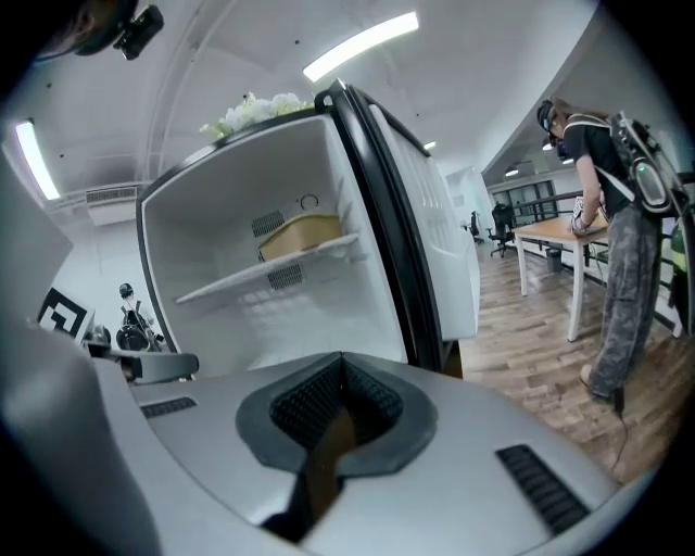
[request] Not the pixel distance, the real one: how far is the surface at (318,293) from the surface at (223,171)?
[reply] About 35.0 centimetres.
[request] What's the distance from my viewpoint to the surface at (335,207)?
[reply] About 37.0 centimetres.
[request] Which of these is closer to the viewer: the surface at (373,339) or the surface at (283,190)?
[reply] The surface at (373,339).
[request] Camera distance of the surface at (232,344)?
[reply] About 34.5 centimetres.
